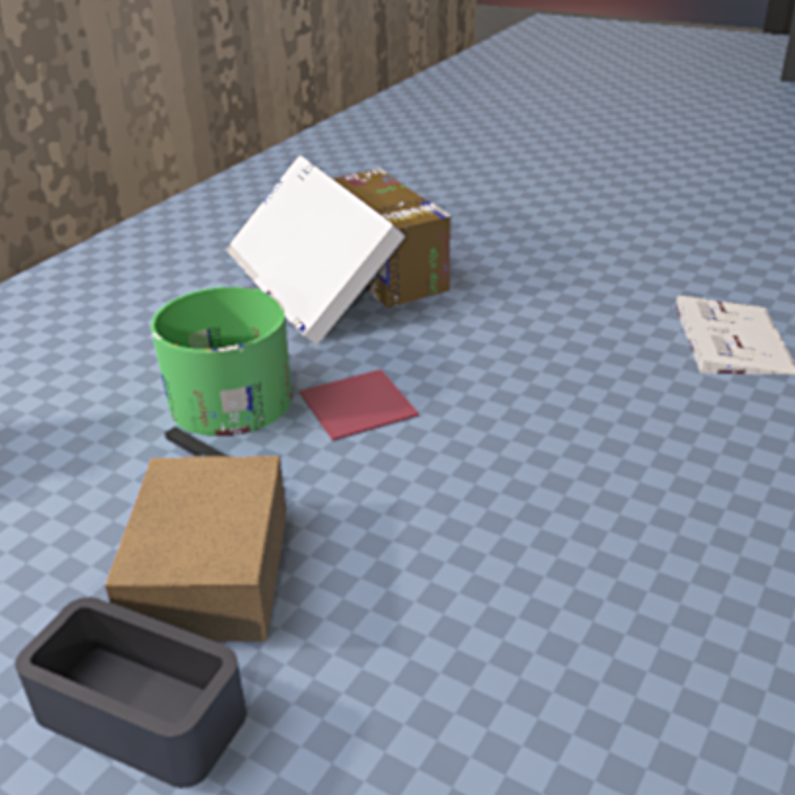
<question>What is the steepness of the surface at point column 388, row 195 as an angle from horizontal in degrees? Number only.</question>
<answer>0</answer>
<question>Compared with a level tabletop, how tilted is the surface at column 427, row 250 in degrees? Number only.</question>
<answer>90</answer>
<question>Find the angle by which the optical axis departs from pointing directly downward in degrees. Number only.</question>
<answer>56</answer>
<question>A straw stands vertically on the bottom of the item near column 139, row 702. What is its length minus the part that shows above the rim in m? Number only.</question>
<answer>0.029</answer>
